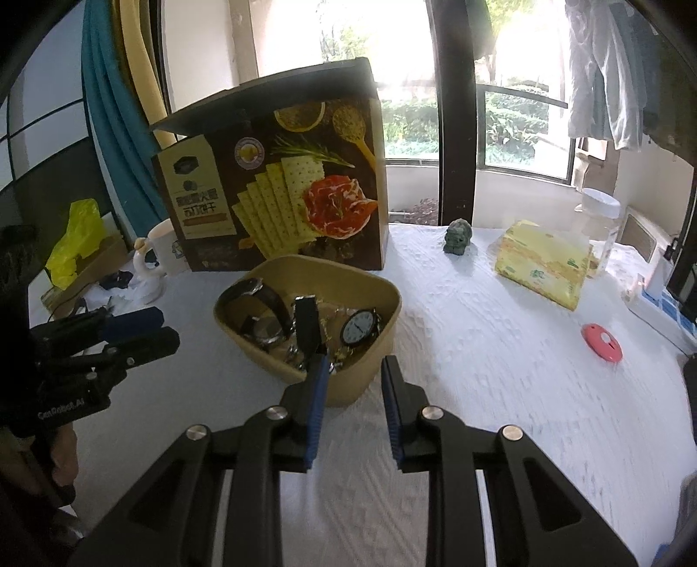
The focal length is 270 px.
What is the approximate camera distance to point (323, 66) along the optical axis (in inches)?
7.62

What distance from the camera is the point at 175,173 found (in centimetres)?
28.7

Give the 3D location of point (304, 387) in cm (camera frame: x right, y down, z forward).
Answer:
(-1.8, 3.5, 9.5)

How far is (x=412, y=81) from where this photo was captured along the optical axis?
1.42 meters

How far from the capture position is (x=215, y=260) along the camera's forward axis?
1.233ft

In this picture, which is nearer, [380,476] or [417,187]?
[380,476]

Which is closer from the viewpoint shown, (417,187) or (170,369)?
(170,369)

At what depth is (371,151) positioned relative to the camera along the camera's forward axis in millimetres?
250

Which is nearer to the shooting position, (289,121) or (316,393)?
(316,393)

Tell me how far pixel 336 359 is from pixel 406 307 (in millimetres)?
99

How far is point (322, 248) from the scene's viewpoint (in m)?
0.34

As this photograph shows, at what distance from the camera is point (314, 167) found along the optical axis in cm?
26.8

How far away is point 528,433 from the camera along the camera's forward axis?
0.15 m

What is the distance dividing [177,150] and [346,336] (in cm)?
32.5

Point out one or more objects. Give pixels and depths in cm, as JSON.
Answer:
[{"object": "white dial", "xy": [359, 327], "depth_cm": 24.1}, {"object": "tall brown cracker box", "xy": [279, 183], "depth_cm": 28.5}, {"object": "white textured tablecloth", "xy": [500, 371], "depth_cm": 20.1}, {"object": "black strap", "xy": [307, 325], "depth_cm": 18.1}]

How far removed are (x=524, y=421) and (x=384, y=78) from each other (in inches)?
80.87

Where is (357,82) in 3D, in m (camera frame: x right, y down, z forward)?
(0.006, -0.213, 0.211)

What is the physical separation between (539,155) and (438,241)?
1951 mm
